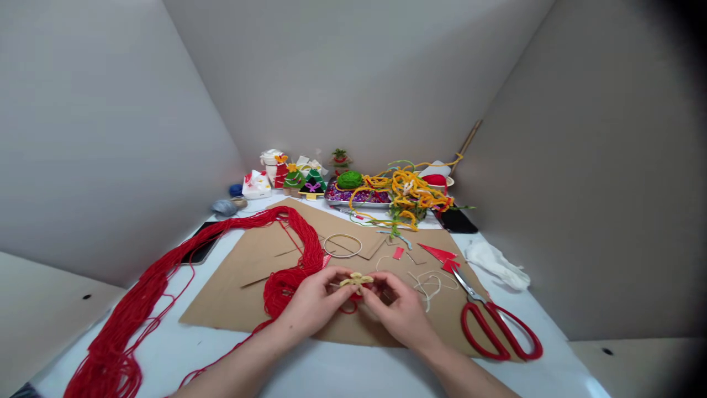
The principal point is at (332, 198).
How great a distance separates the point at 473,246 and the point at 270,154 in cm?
67.2

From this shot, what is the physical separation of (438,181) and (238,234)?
2.068 feet

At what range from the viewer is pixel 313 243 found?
1.320ft

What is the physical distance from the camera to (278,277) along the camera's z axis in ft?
1.07

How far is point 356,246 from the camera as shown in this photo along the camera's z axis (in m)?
0.41

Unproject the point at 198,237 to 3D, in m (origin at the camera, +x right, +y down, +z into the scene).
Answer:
(-0.332, 0.127, 0.425)

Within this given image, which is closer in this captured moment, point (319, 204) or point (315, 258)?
point (315, 258)

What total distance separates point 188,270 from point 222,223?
0.15 m

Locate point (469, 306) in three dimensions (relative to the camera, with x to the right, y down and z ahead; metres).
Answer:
(0.238, 0.247, 0.297)

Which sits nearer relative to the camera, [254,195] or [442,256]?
[442,256]

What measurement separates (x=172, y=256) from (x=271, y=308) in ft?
0.93

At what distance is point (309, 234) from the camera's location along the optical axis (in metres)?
0.43

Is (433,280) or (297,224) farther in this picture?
(297,224)

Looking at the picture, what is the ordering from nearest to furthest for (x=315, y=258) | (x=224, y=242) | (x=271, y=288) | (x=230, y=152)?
(x=271, y=288) → (x=315, y=258) → (x=224, y=242) → (x=230, y=152)

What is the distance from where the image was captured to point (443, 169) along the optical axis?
600 mm

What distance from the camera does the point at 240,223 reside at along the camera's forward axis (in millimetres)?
477

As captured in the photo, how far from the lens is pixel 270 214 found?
0.51 meters

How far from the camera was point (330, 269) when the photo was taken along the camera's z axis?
0.27m

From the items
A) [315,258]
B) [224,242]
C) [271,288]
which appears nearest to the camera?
[271,288]

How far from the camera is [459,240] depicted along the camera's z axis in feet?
1.42

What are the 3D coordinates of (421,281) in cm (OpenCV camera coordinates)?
(17.5, 21.6, 33.8)

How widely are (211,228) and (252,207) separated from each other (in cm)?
15.2

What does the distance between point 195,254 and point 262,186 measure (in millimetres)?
319
